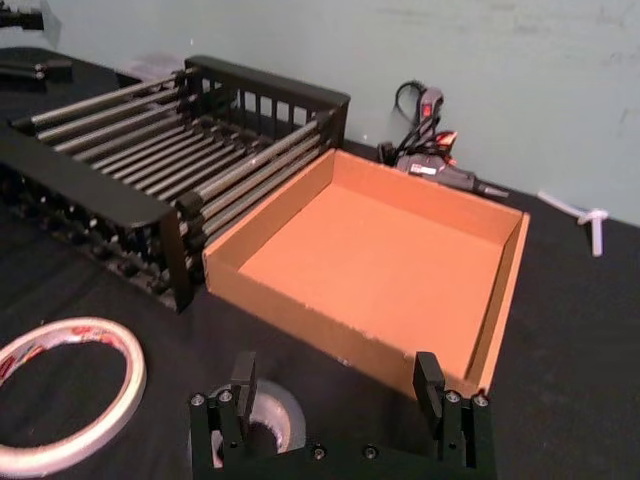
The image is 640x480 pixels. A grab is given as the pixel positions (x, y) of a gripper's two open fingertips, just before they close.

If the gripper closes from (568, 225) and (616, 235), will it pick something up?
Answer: Yes

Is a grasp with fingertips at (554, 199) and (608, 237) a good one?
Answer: No

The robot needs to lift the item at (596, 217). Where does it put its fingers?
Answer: [[563, 227], [622, 232]]

